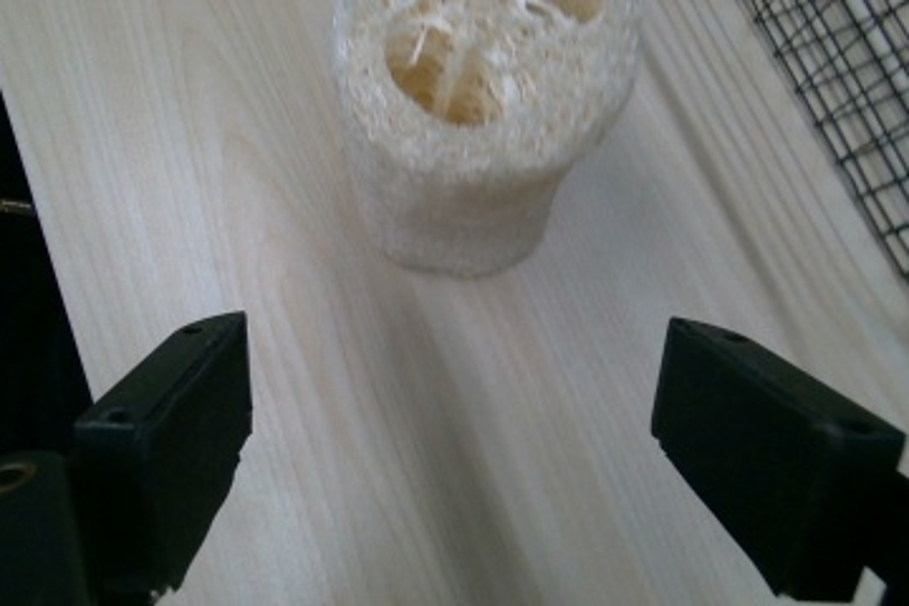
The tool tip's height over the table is 5.8 centimetres.
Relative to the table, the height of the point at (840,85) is 0.0 centimetres.
